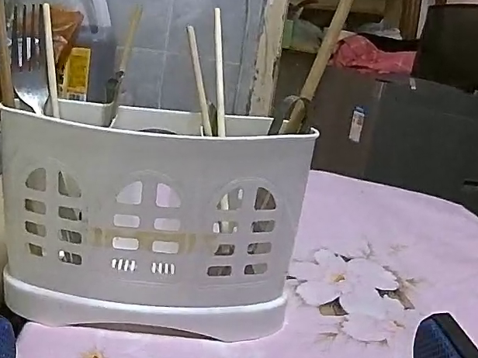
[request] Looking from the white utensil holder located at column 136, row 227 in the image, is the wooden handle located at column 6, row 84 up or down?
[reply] up
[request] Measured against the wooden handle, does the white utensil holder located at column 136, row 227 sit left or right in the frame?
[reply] right
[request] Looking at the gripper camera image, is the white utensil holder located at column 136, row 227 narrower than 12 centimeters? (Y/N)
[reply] N
